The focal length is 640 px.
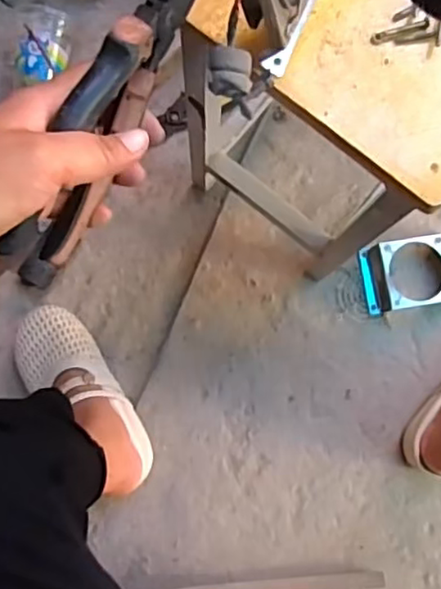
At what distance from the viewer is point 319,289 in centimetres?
84.7

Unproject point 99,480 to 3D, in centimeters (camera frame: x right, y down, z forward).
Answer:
(-11.6, 17.9, 63.1)

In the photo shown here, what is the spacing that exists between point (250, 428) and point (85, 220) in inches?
21.55

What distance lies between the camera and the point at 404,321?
0.852 meters

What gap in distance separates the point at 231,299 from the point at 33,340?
10.09 inches

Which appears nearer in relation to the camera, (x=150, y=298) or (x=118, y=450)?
(x=118, y=450)

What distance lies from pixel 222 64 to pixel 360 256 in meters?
0.532

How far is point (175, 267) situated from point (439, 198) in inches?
19.16

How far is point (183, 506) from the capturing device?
83.6 cm

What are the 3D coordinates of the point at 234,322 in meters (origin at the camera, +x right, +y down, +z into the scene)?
(0.019, 0.036, 0.857)

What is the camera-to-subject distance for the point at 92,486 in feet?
2.024

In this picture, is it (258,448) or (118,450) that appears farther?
(258,448)

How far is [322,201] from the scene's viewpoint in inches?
33.94

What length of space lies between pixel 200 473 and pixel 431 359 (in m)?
0.340

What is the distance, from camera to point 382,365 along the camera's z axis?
0.851 meters

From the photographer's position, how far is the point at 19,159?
10.83 inches

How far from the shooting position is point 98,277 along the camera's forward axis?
2.879ft

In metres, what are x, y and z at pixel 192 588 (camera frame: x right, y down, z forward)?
(-0.034, 0.369, 0.823)

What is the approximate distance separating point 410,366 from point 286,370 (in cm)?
16.5

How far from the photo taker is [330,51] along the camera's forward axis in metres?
0.431

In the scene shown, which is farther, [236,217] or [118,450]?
[236,217]
